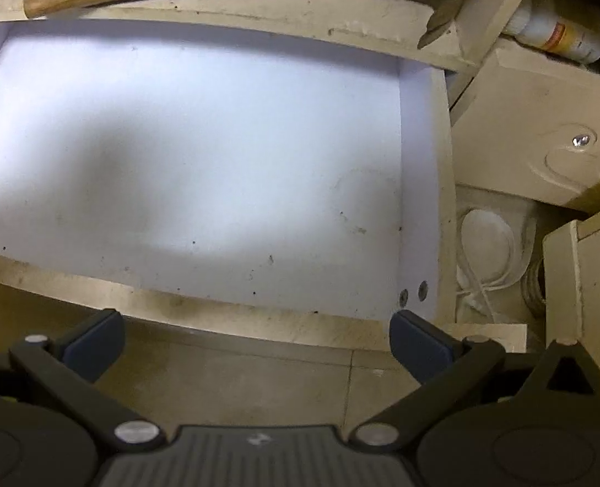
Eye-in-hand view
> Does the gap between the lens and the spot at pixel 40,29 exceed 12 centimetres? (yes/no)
yes
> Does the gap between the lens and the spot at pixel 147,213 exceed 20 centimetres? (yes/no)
yes
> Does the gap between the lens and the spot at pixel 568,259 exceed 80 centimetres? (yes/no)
no
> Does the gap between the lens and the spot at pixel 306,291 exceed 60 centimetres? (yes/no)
no
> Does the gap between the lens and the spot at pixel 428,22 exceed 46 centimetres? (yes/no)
no
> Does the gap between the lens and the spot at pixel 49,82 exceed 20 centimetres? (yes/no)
yes
